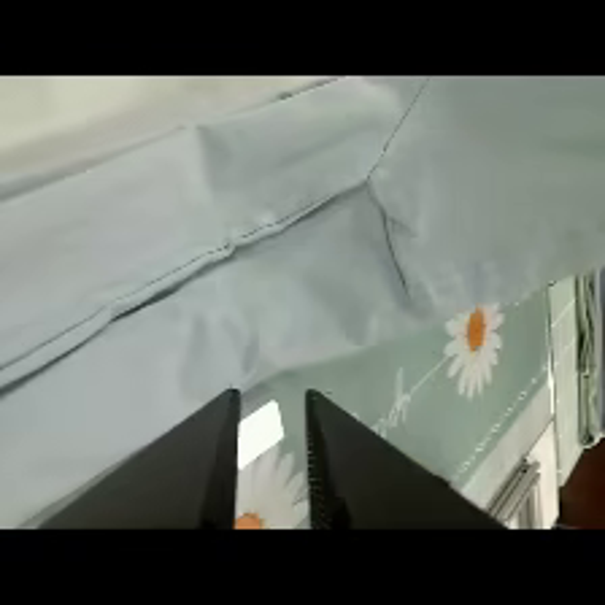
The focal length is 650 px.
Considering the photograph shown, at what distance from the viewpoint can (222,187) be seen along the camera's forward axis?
0.336 metres

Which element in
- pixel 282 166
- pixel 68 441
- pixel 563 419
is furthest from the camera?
pixel 563 419

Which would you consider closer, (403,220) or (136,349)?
(136,349)

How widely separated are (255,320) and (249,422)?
2.25 inches

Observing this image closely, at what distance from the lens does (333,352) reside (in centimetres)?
41.6

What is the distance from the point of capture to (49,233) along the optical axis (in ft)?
0.866

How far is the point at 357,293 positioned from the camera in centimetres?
43.5

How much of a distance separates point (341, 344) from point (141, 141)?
0.625 feet

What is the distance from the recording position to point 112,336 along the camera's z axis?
0.945 ft

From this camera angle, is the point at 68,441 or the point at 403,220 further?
the point at 403,220

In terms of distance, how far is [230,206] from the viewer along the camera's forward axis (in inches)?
13.44

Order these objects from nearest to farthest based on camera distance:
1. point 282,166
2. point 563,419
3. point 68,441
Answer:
point 68,441, point 282,166, point 563,419

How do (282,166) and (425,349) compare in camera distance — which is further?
(425,349)

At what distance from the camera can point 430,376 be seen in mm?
520

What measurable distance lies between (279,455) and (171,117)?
19.7cm

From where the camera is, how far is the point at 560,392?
772 millimetres

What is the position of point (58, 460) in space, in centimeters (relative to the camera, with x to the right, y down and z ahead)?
(-9.3, 6.1, 26.9)

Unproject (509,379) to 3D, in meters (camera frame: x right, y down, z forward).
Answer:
(0.226, 0.066, 0.646)

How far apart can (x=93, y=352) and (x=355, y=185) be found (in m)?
0.218

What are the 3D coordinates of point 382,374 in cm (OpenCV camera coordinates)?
(7.2, 4.4, 46.3)

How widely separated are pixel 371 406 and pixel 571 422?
476 millimetres

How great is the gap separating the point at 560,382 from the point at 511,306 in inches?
7.36

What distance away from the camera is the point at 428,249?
1.528 ft
